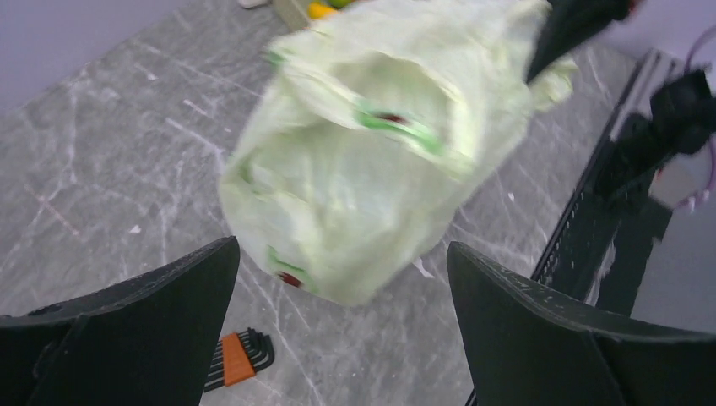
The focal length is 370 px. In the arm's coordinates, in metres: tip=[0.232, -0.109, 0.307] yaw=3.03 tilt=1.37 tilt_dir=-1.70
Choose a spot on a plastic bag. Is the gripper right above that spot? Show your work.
Plastic bag: pixel (314, 217)
Spot straight below the gripper: (323, 342)
Offset right in the image ~ -0.014 m
Offset up in the image ~ 0.056 m
Image right, in the arm's axes = (cos(yaw), sin(yaw)) = (cos(3.03), sin(3.03)) = (-0.994, 0.111)
Image up, in the arm's axes = (-sin(yaw), cos(yaw)) = (-0.111, -0.994)
Move = offset right * image right + offset up * image up = -0.014 * (-0.994, 0.111) + 0.056 * (-0.111, -0.994) = (0.008, -0.057) m
Goal = tip + move = (0.232, -0.109) + (0.008, -0.057) = (0.240, -0.166) m
Length of the move = sqrt(0.008**2 + (-0.057)**2) = 0.058 m
Lined up (within 0.02 m)? 0.058 >= 0.02, so no
